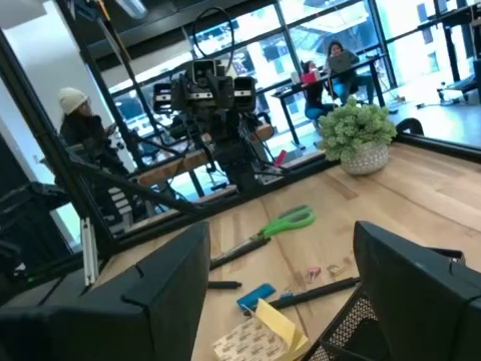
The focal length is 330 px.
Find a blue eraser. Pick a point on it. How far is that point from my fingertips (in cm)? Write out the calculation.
Where the fingertips would meet: pixel (290, 234), depth ~ 10.9 cm
Blue eraser: pixel (248, 301), depth ~ 40.1 cm
Forward = object depth - fingertip depth = 40.1 - 10.9 = 29.2 cm
Right of the fingertips ~ -2.3 cm
Down from the fingertips ~ 13.2 cm
Distance = sqrt(forward**2 + right**2 + down**2) = sqrt(29.2**2 + (-2.3)**2 + 13.2**2) = 32.1 cm
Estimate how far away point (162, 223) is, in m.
0.83
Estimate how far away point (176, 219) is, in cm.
80.6
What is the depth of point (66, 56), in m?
3.59
